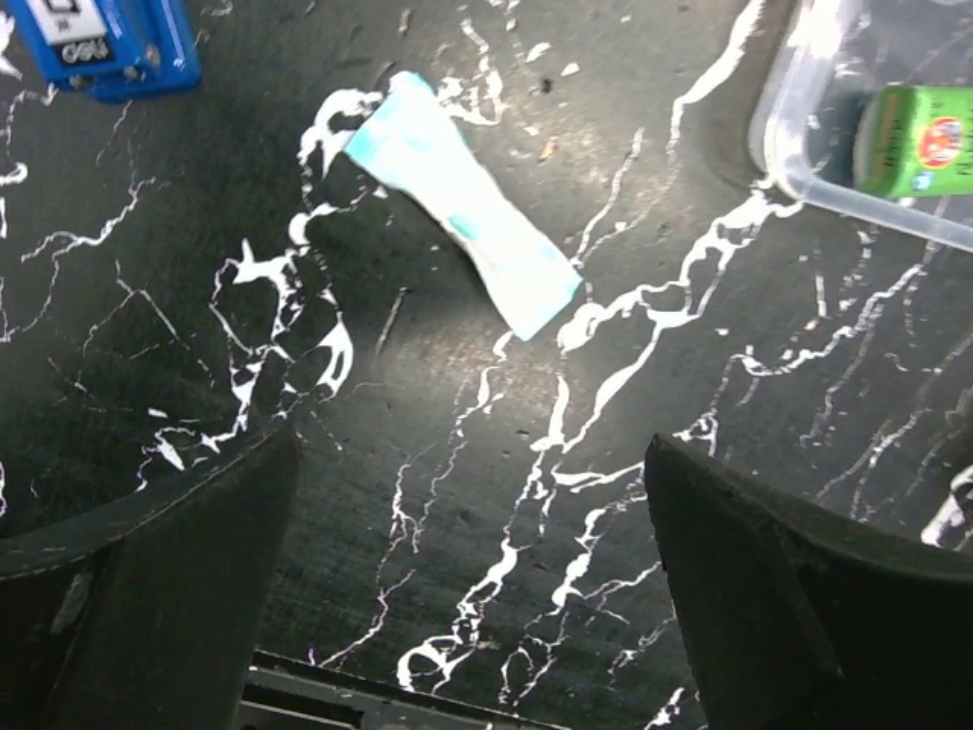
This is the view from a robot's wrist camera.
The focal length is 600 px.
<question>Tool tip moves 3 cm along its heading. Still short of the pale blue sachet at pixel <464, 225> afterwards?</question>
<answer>Yes</answer>
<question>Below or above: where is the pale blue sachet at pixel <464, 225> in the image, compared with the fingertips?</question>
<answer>Above</answer>
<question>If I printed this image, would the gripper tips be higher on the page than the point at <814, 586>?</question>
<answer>Yes</answer>
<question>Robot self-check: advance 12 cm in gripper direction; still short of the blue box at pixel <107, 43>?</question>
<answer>No</answer>
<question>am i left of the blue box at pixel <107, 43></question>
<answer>No</answer>
